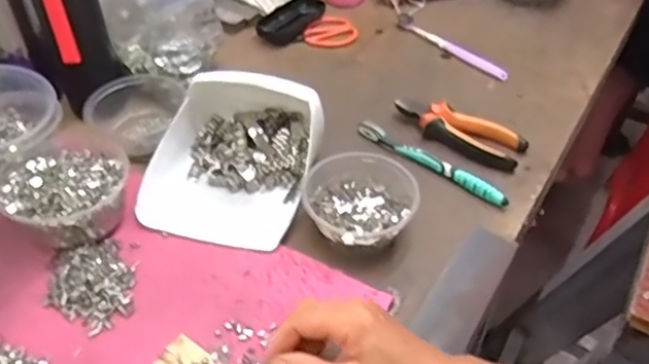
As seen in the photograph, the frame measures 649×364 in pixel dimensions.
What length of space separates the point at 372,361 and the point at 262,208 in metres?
0.251

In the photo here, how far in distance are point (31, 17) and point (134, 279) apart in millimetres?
328

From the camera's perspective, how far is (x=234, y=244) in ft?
1.885

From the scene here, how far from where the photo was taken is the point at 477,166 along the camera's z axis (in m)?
0.663

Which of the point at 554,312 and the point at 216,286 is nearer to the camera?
the point at 216,286

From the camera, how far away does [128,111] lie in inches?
28.24

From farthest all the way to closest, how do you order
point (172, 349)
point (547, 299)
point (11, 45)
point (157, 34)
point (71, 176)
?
point (547, 299) → point (157, 34) → point (11, 45) → point (71, 176) → point (172, 349)

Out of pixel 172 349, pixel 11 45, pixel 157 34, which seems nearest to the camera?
pixel 172 349

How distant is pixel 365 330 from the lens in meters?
0.394

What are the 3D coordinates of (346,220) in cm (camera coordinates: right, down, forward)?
(2.1, 3.7, 58.6)

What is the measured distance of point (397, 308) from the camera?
21.08 inches

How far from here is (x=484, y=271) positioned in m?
0.547

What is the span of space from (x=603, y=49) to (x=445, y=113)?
0.283 m

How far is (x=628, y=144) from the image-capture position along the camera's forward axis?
1.707 meters

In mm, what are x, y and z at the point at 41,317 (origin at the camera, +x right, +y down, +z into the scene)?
(-238, 114, 519)

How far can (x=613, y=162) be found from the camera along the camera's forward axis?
170.8cm

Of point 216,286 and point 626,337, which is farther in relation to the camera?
point 626,337

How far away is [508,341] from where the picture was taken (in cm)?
116.6

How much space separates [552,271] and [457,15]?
85.8 cm

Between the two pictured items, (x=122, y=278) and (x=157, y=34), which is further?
(x=157, y=34)

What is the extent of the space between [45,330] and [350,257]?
0.268 metres

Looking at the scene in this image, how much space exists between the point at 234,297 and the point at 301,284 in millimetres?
59

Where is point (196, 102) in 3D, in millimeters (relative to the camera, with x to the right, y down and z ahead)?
(-136, -85, 656)
